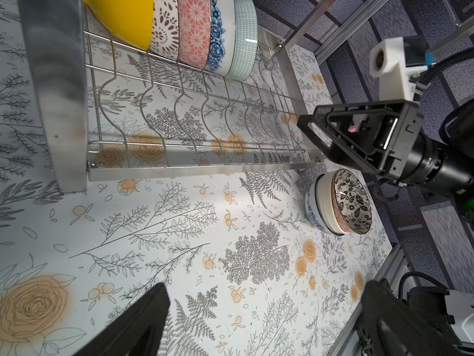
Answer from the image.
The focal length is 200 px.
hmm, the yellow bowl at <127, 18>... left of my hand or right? Left, I think.
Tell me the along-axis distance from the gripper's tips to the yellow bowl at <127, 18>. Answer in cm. Close to 19.1 centimetres.
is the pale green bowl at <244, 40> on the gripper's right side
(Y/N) N.
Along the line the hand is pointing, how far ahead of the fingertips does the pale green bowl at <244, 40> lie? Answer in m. About 0.268 metres.
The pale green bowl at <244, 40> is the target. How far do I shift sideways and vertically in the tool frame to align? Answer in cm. Go 2.6 centimetres left and 12.2 centimetres up.
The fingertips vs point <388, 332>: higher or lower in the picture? In the picture, the fingertips appear higher than point <388, 332>.
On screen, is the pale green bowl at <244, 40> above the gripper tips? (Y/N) Y.
